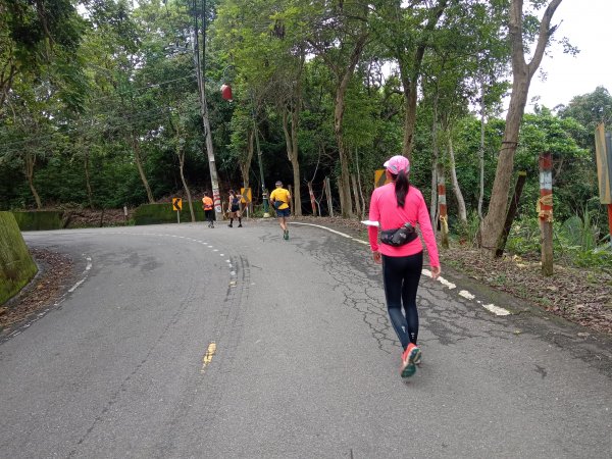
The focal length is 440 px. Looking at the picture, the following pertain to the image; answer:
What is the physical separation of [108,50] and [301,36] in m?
6.22

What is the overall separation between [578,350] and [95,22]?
11.7 metres

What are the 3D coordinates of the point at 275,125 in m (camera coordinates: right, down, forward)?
(-1.93, -6.65, 28.39)

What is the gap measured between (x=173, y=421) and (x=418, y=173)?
22412 mm

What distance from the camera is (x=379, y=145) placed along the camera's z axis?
2423 centimetres

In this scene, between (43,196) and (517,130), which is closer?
(517,130)

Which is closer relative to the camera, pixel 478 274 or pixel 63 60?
pixel 478 274

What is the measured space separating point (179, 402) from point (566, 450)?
296 cm

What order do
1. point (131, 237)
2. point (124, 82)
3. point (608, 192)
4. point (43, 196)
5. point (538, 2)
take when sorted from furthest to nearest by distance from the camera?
point (43, 196), point (124, 82), point (131, 237), point (538, 2), point (608, 192)

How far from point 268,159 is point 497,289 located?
81.9 feet

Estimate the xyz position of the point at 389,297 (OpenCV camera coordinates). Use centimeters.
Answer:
(80, 65, 424)

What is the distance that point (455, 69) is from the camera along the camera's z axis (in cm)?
1427

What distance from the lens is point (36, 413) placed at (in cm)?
391

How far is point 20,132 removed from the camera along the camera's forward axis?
27.9 m

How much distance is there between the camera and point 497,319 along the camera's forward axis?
5281 millimetres

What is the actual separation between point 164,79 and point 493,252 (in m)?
23.7

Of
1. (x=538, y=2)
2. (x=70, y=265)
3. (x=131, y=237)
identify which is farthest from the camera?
(x=131, y=237)

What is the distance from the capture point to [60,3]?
9.30 meters

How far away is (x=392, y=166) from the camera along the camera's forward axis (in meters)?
4.09

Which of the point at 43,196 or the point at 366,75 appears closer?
the point at 366,75

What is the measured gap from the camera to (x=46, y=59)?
1014cm

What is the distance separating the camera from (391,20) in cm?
1091

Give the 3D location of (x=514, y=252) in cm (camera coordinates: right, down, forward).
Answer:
(437, 48, 925)
